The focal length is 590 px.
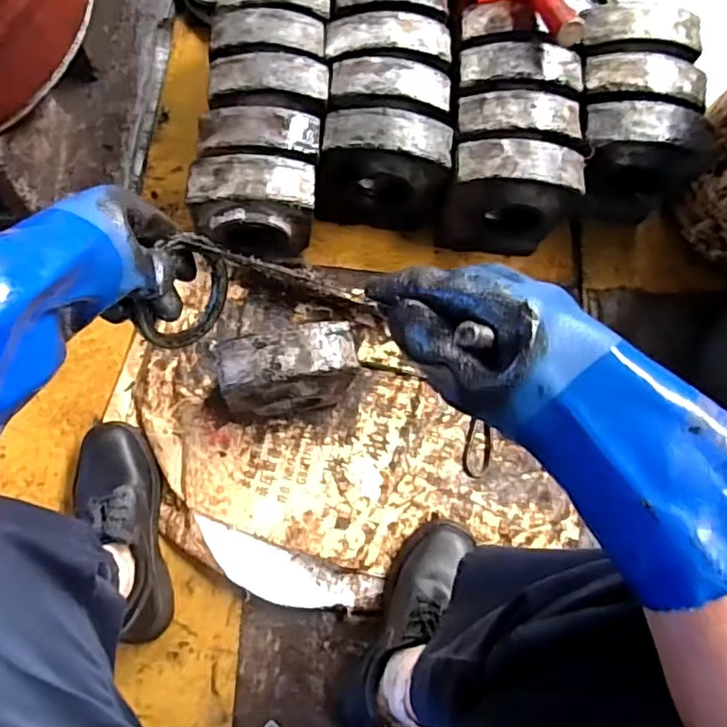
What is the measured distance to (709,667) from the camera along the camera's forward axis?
1.035ft

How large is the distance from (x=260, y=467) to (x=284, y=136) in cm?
42.2

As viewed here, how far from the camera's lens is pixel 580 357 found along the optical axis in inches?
12.46

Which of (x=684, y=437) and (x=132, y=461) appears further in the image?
(x=132, y=461)

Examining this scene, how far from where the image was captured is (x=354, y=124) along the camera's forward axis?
0.73 metres

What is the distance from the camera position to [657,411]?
1.031ft

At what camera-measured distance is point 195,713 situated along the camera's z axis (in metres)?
0.69

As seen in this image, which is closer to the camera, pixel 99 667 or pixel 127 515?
pixel 99 667

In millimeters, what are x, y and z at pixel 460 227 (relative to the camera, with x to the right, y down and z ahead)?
(130, -190, 846)

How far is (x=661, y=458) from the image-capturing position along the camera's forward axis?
1.018 feet

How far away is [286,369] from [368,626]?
34.4 centimetres

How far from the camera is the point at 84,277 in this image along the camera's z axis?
1.026ft

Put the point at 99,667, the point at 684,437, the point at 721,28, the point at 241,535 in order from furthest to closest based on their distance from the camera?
the point at 721,28, the point at 241,535, the point at 99,667, the point at 684,437

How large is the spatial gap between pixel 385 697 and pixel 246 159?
0.62m

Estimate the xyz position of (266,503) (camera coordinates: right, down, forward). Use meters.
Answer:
(-0.128, 0.178, 0.757)

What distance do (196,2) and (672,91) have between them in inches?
27.59

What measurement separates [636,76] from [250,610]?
0.82 metres

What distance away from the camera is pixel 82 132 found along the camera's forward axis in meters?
0.84

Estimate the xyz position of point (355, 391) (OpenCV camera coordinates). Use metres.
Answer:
(-0.015, 0.037, 0.822)

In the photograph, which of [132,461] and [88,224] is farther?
[132,461]

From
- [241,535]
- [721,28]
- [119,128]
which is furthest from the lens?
[721,28]

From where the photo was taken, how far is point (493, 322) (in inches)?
12.58

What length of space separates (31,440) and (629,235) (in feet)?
2.89
